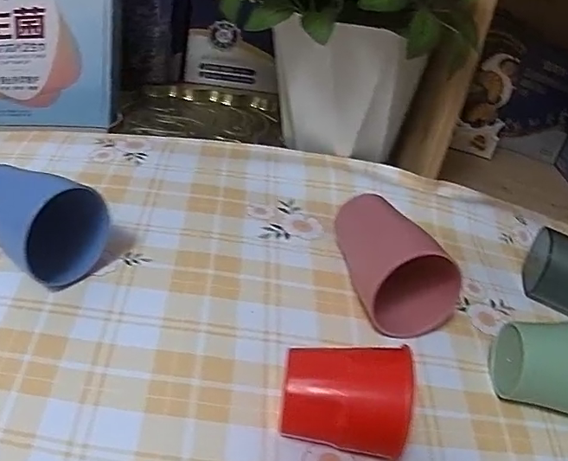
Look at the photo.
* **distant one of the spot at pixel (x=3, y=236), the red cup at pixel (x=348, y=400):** The spot at pixel (x=3, y=236)
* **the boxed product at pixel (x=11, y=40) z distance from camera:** 52 cm
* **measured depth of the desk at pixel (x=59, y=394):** 27 cm
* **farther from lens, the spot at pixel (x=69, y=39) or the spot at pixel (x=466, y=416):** The spot at pixel (x=69, y=39)
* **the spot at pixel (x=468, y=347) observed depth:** 37 cm
